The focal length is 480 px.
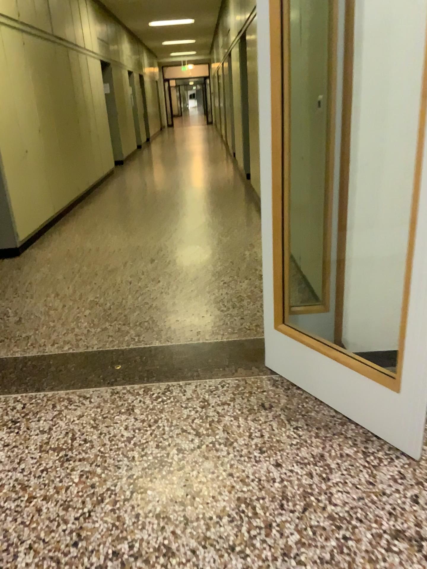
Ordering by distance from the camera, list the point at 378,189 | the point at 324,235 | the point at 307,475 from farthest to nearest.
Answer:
the point at 324,235 → the point at 378,189 → the point at 307,475

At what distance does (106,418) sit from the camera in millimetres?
2250

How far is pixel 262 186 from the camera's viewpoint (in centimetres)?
219

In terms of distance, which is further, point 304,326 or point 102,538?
point 304,326

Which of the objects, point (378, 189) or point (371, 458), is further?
point (378, 189)

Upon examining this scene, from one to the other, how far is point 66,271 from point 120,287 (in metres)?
0.74

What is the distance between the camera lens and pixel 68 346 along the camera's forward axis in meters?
2.96

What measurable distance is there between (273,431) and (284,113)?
57.6 inches

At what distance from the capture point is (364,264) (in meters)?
2.32

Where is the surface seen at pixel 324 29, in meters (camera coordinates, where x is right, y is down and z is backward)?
(0.66, -1.47, -2.80)

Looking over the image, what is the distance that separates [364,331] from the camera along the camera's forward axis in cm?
242

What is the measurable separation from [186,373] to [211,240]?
8.17 ft

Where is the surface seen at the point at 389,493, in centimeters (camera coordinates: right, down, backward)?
(64, 78, -173)

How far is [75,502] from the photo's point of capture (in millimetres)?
1783

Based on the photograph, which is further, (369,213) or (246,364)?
(246,364)

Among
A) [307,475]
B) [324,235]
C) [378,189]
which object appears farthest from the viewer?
[324,235]

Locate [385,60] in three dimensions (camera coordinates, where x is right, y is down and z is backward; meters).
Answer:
(0.73, -0.92, -2.01)

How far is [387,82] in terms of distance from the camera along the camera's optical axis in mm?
2025

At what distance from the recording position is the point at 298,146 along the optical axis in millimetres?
3217

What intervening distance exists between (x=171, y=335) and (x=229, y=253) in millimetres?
1660

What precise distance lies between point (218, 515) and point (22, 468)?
2.80ft

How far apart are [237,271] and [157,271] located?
27.9 inches

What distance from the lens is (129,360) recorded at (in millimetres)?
2750
